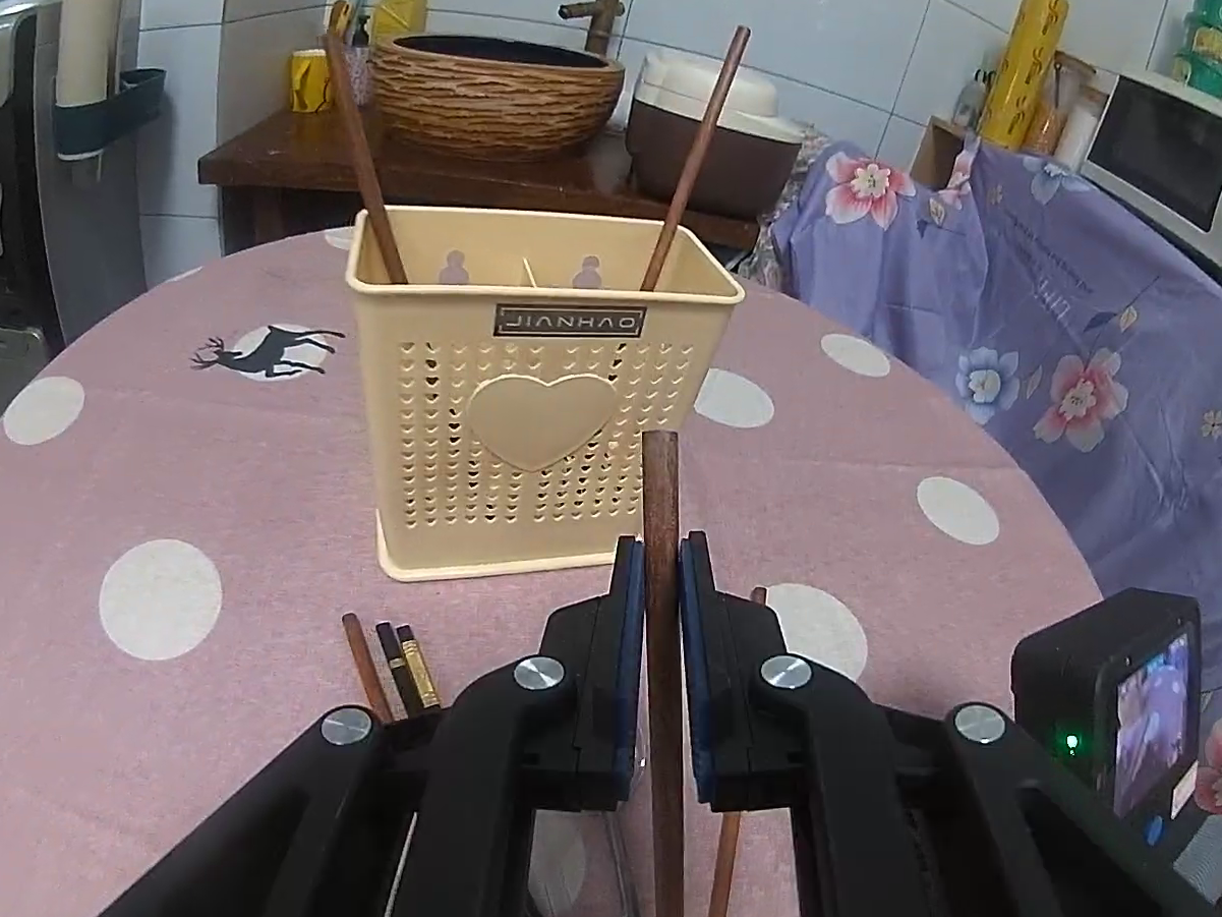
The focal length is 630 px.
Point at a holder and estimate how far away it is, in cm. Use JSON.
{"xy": [544, 414], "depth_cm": 23.2}
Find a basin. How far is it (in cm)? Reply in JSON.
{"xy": [499, 94], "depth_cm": 70.4}
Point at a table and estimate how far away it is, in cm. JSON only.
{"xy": [153, 485], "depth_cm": 25.5}
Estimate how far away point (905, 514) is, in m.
0.397
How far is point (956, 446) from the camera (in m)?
0.485
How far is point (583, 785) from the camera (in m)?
0.065
